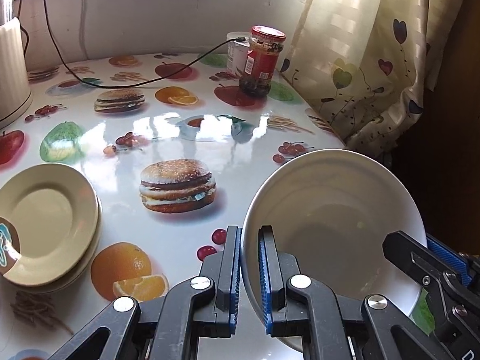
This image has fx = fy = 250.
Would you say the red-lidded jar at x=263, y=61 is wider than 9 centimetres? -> no
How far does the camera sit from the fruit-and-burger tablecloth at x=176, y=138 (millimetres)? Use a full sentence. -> Relative to the camera, the fruit-and-burger tablecloth at x=176, y=138 sits at a depth of 354 millimetres.
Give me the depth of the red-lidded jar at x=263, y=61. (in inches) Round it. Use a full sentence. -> The red-lidded jar at x=263, y=61 lies at roughly 17 inches from the camera.
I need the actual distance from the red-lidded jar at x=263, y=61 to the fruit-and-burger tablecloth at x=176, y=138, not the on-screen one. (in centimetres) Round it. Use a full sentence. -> The distance separating the red-lidded jar at x=263, y=61 and the fruit-and-burger tablecloth at x=176, y=138 is roughly 22 centimetres.
